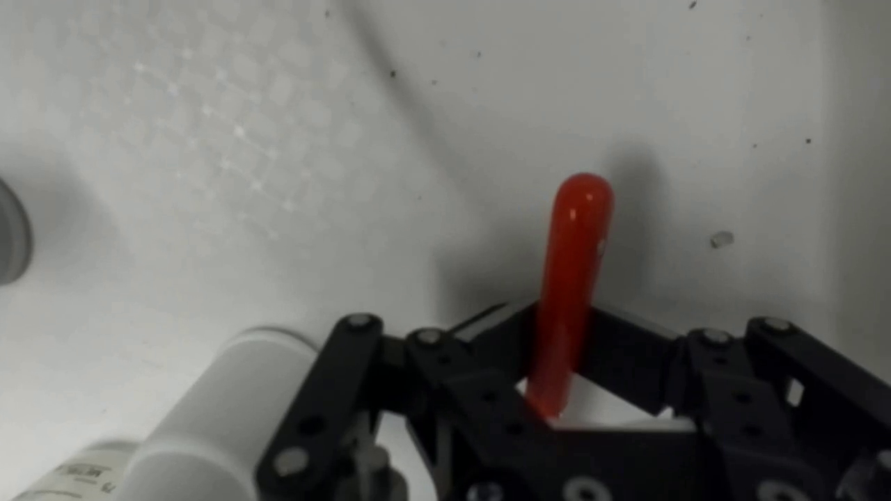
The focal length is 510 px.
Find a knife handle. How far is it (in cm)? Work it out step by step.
Position in the image: (577, 243)
Edge pixels: (541, 291), (591, 300)
Size in pixels = √((591 - 541)² + (300 - 291)²) = 51 px
True size ≈ 1.4 cm
Depth = focal length · true size / size in pixels = 510 · 1.4 / 51 = 14.0 cm
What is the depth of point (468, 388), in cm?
10.0
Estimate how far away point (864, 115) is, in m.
0.133
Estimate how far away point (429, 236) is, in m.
0.160
